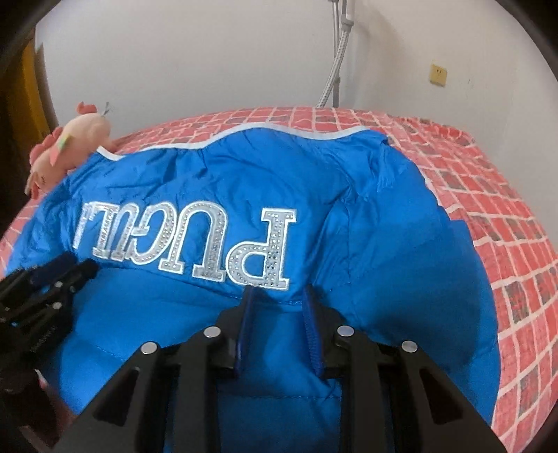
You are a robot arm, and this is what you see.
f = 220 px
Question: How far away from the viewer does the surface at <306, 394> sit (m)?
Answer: 0.074

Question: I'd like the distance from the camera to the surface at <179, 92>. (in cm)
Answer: 73.7

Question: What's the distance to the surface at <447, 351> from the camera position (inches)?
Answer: 2.9

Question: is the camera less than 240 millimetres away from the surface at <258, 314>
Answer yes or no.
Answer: Yes.

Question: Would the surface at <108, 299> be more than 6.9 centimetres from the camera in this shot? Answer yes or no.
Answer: Yes.

